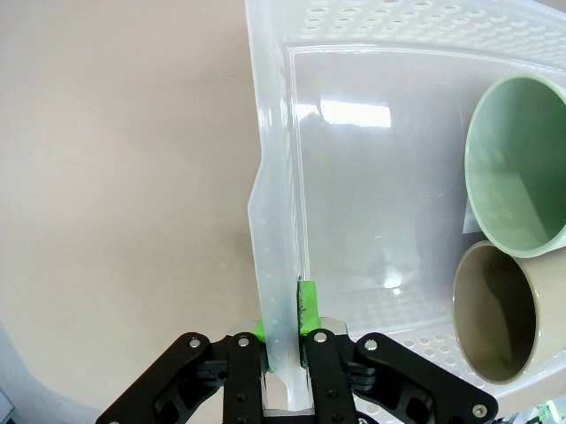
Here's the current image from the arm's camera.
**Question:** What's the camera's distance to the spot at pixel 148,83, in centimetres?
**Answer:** I'd say 18.8 centimetres.

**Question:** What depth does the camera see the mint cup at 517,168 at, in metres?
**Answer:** Looks like 0.174 metres.

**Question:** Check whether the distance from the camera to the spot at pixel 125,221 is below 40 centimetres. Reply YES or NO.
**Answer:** YES

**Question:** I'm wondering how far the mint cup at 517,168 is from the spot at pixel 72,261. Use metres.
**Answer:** Around 0.363 metres.

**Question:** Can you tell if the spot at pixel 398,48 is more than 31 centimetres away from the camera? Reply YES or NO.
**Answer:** NO

